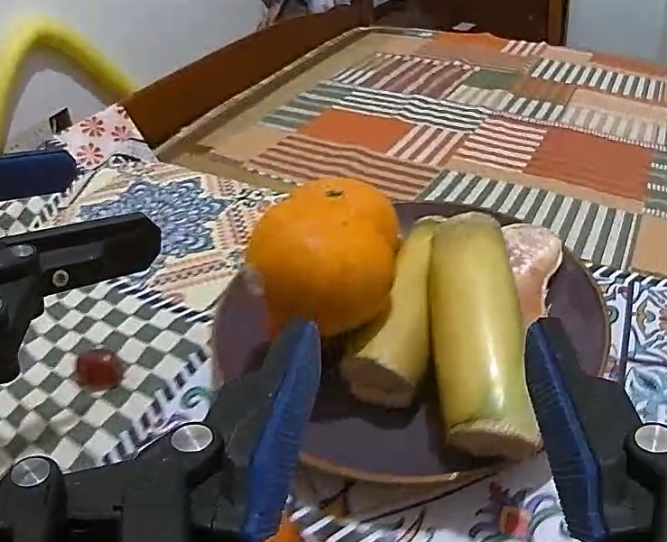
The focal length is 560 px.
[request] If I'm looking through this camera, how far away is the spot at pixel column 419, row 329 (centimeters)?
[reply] Looks like 23.8 cm.
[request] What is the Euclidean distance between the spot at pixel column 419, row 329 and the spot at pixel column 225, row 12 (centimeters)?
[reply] Roughly 182.6 cm.
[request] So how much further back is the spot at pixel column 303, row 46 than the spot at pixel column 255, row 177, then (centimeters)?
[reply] The spot at pixel column 303, row 46 sits 38.1 cm further back.
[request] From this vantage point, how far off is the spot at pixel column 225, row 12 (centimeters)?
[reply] About 176.6 cm from the camera.
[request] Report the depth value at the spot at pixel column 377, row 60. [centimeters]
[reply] Close to 116.3 cm.
